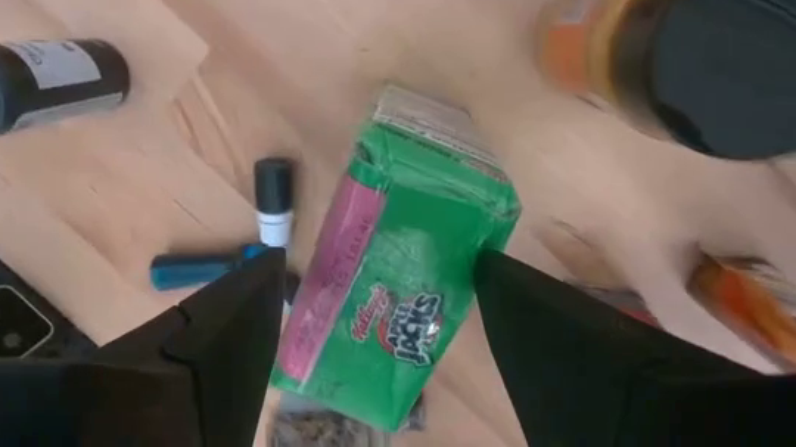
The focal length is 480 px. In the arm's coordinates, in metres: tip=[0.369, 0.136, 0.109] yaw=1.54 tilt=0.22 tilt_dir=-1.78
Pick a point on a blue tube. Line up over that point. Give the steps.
Blue tube: at (198, 270)
Where the gripper would land: (393, 265)
Gap right in the image ≈ -0.110 m
Gap up in the image ≈ -0.068 m
Image right, in the arm's axes = (cos(yaw), sin(yaw)) = (cos(1.54), sin(1.54)) = (0.031, 1.000)
Image up, in the arm's axes = (-sin(yaw), cos(yaw)) = (-1.000, 0.031)
Move = gap right × image right + gap up × image up = -0.110 × (0.031, 1.000) + (-0.068) × (-1.000, 0.031) = (0.065, -0.112) m
Goal = tip + move = (0.369, 0.136) + (0.065, -0.112) = (0.434, 0.024) m
Length of the move = √(0.065² + (-0.112)²) = 0.129 m
Lined up before moving (within 0.02 m)? 0.129 ≥ 0.02, so no
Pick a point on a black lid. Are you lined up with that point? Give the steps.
Black lid: at (705, 42)
Where the gripper would land: (393, 265)
Gap right in the image ≈ 0.057 m
Gap up in the image ≈ 0.050 m
Image right, in the arm's axes = (cos(yaw), sin(yaw)) = (cos(1.54), sin(1.54)) = (0.031, 1.000)
Image up, in the arm's axes = (-sin(yaw), cos(yaw)) = (-1.000, 0.031)
Move = gap right × image right + gap up × image up = 0.057 × (0.031, 1.000) + 0.050 × (-1.000, 0.031) = (-0.048, 0.059) m
Goal = tip + move = (0.369, 0.136) + (-0.048, 0.059) = (0.321, 0.195) m
Length of the move = √((-0.048)² + 0.059²) = 0.076 m
Lined up (within 0.02 m)? 0.076 ≥ 0.02, so no
